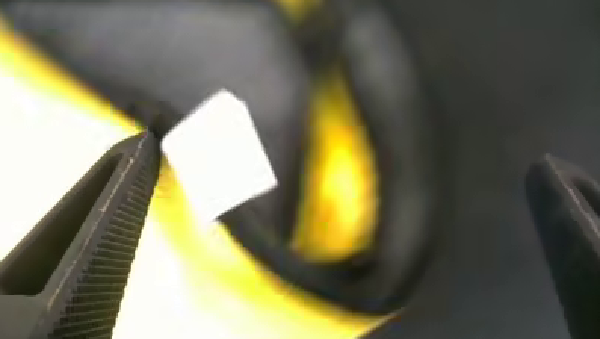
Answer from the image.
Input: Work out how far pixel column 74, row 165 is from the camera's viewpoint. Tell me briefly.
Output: The scene depth at pixel column 74, row 165 is 7.2 in.
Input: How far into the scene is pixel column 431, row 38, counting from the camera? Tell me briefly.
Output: The scene depth at pixel column 431, row 38 is 7.6 in.
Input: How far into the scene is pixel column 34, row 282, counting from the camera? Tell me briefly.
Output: Pixel column 34, row 282 is at a depth of 3.1 in.
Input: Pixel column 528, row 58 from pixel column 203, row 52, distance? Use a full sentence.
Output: Going straight from pixel column 528, row 58 to pixel column 203, row 52 covers 4.9 in.
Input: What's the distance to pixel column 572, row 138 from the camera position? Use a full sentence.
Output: Pixel column 572, row 138 has a depth from the camera of 7.9 in.
